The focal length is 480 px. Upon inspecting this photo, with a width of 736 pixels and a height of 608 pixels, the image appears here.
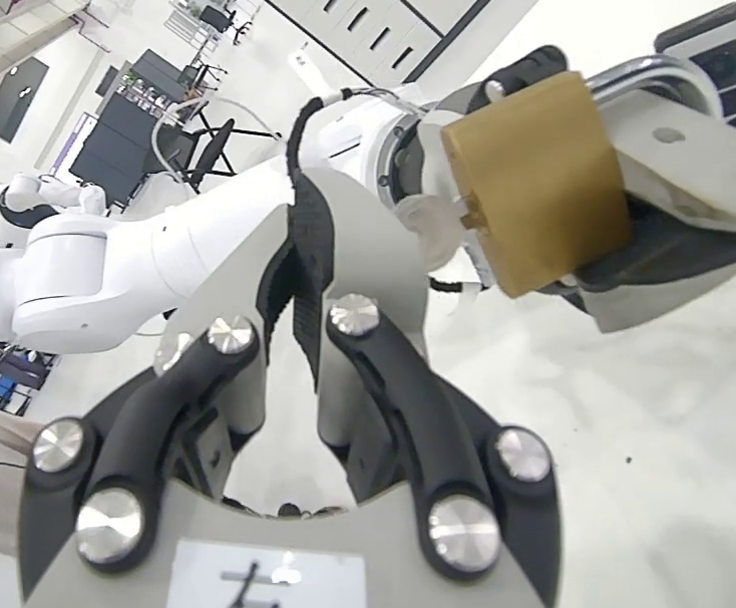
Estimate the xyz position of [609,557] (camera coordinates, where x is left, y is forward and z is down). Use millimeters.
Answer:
(-117, 277, 121)

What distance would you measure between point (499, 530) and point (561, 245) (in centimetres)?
7.1

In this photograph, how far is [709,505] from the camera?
25.2cm

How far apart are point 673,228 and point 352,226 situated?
68 mm

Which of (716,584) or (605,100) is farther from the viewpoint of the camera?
(716,584)

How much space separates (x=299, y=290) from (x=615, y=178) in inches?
3.00

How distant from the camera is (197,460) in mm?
81

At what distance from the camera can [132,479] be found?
6.4 cm

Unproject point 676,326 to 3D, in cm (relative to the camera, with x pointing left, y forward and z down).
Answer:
(-16.3, 28.8, 1.0)

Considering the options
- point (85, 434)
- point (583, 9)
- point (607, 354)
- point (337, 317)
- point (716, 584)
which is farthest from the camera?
point (583, 9)

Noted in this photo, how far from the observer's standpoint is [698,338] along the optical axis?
279mm

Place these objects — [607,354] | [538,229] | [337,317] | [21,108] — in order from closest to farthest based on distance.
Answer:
[337,317], [538,229], [607,354], [21,108]

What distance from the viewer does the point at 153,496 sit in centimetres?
6.4

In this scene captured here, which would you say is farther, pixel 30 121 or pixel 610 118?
pixel 30 121

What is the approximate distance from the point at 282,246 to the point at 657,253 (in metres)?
0.08

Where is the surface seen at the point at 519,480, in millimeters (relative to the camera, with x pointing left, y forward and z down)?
(-21, 75, 23)

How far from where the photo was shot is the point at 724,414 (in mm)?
259

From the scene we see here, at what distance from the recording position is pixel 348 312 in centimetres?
9.2

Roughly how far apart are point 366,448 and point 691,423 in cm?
23.8

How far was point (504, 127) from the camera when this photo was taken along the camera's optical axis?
0.362 ft

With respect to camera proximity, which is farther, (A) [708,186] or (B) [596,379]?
(B) [596,379]

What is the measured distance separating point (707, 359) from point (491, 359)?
0.13m

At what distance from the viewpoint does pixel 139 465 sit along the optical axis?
66 mm
